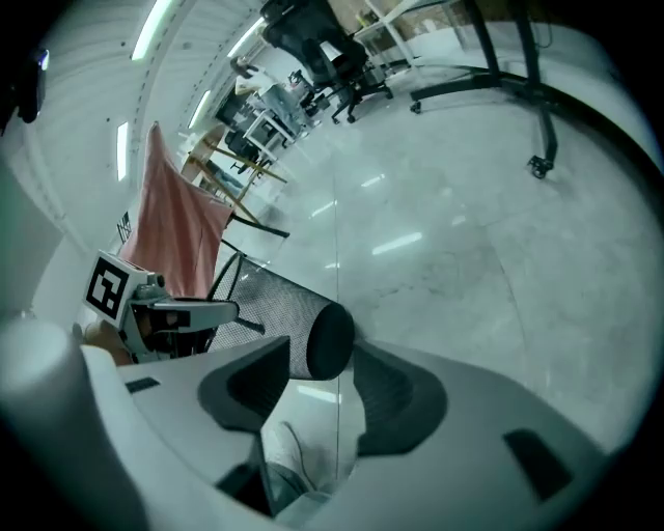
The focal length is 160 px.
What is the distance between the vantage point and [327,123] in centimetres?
155.2

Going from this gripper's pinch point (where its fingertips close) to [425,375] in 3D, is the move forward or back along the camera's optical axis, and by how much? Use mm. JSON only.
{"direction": "back", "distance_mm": 52}

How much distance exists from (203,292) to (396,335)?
678 millimetres

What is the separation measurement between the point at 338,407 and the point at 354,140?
127.0 cm

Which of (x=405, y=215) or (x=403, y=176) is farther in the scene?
(x=403, y=176)

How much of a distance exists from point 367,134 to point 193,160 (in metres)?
1.22

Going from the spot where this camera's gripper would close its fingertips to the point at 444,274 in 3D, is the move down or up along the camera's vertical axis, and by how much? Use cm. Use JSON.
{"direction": "up", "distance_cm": 3.4}

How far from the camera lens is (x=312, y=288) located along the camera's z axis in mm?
536

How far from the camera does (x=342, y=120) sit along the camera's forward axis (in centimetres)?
121.3

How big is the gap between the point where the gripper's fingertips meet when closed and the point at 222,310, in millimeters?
139

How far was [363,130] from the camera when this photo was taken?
81.7 centimetres

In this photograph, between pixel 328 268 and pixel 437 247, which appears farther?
pixel 328 268

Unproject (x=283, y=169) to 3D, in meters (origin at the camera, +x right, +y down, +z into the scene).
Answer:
(-0.508, -1.211, 1.751)

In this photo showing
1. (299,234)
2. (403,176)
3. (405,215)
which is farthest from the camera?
(299,234)

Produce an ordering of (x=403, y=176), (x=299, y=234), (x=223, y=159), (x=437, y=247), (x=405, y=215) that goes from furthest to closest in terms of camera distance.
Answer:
(x=223, y=159), (x=299, y=234), (x=403, y=176), (x=405, y=215), (x=437, y=247)

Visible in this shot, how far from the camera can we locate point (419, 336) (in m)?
0.27

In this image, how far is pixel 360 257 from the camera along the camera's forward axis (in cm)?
45.5

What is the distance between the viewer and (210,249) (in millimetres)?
564

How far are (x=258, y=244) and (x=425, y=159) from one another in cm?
110.0

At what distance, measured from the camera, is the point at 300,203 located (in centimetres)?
90.5

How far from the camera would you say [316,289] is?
0.52 m

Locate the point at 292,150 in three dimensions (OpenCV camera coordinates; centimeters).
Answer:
(-49.6, -177.7, 207.1)

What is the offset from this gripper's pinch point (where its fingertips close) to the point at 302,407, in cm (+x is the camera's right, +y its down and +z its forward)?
(-5.6, 36.1, 25.4)

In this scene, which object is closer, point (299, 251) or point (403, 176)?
point (403, 176)

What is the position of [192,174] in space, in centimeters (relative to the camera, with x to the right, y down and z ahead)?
(-114.1, -79.0, 99.6)

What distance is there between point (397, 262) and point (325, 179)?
692 mm

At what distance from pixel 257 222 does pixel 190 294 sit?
0.81 m
